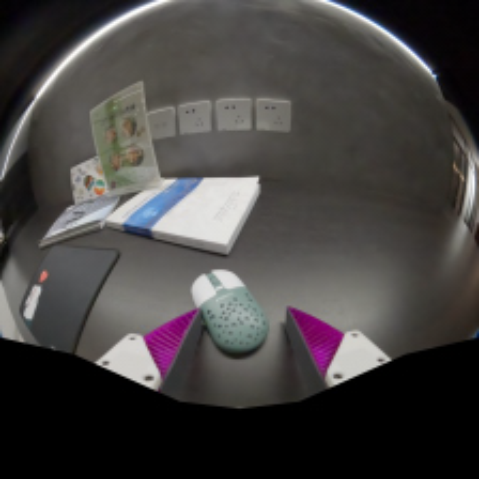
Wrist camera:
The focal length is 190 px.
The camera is 19.2 cm above the table.
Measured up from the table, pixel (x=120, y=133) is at 19.3 cm.
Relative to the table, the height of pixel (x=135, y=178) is 5.3 cm.
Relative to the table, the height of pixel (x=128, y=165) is 9.5 cm.
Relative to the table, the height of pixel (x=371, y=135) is 18.7 cm.
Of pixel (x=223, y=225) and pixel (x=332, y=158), pixel (x=332, y=158) is higher.
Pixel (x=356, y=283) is 0.0 cm above the table.
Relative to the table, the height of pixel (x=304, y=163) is 5.9 cm.
